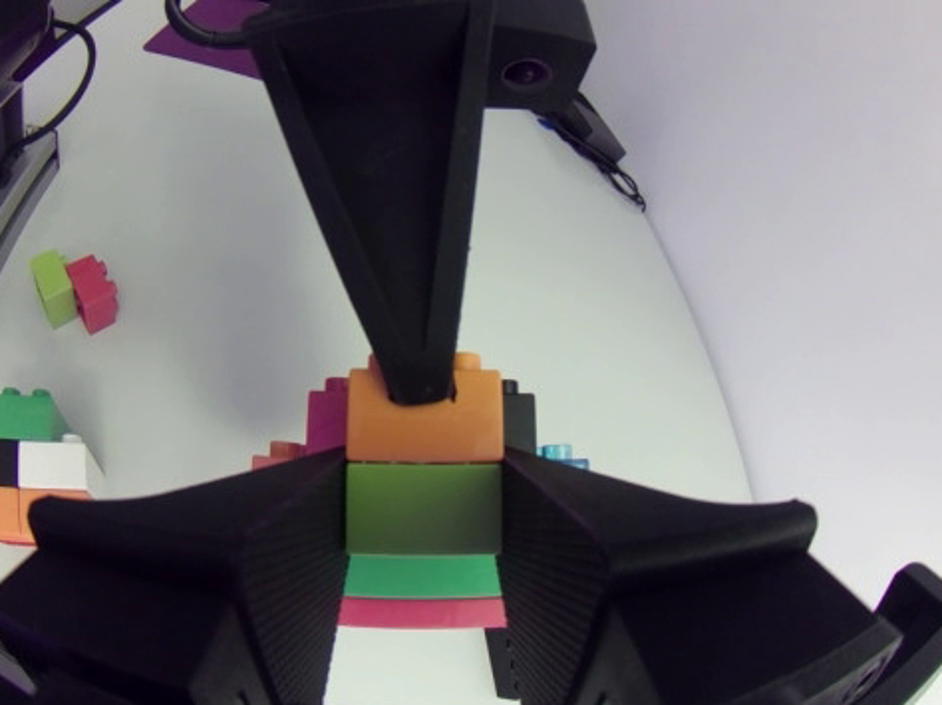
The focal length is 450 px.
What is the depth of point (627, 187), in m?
0.855
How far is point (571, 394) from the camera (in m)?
0.405
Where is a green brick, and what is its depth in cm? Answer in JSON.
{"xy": [422, 507], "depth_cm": 8.8}
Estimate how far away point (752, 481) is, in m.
0.547
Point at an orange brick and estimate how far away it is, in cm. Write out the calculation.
Location: (444, 433)
Edges: (348, 408), (501, 408)
Size in pixels = 501 - 348 = 153 px
Real size ≈ 3.2 cm
Depth = focal length × real size / size in pixels = 450 × 3.2 / 153 = 9.4 cm
